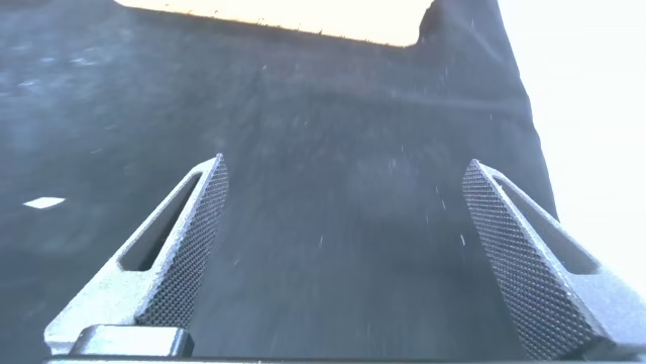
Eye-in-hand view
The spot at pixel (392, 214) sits 319 mm from the camera.
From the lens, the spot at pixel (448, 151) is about 359 mm away.
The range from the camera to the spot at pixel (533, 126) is 385 mm.
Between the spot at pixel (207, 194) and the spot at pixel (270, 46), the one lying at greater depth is the spot at pixel (270, 46).
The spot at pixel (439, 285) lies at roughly 291 mm from the camera.
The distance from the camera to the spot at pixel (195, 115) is 348 mm.
